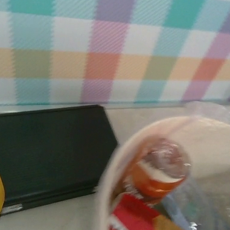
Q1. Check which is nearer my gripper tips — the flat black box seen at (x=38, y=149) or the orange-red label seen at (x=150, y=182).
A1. orange-red label

